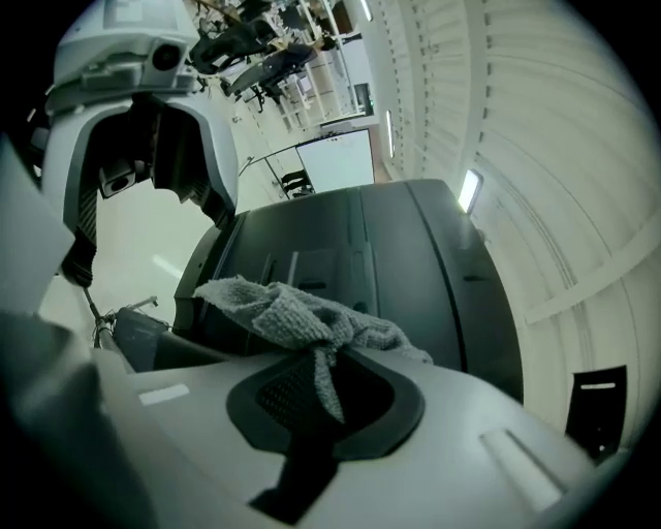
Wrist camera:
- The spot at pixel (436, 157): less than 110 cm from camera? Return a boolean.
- False
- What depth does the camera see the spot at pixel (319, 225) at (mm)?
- I'd estimate 302 mm.
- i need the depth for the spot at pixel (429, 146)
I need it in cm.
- I'd say 208.3 cm.
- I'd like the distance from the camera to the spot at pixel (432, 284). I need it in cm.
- It's 19.4 cm away.
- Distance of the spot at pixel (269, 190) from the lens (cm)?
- Its depth is about 250.3 cm.
